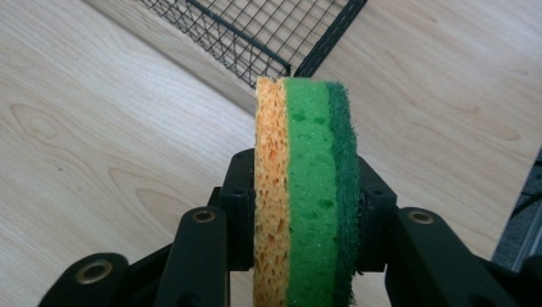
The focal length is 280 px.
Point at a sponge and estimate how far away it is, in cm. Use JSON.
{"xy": [306, 156], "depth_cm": 7.2}
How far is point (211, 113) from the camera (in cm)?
23.5
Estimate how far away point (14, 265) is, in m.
0.20
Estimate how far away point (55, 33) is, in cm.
24.1
